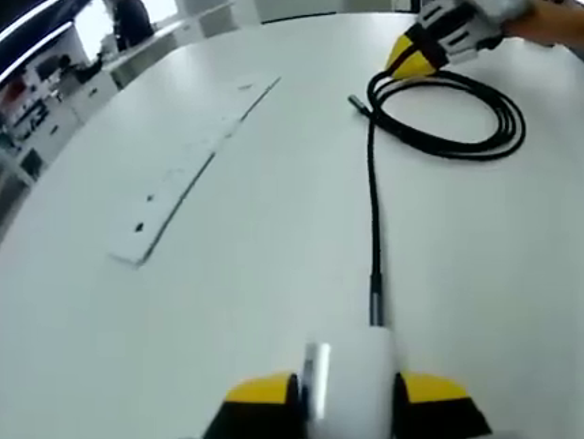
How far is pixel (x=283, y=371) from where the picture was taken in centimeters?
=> 13.1
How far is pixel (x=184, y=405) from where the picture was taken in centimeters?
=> 13.0
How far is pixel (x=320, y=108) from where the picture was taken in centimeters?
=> 27.5
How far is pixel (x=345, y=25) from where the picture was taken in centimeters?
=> 50.5
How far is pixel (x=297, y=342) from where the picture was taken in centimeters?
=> 13.9
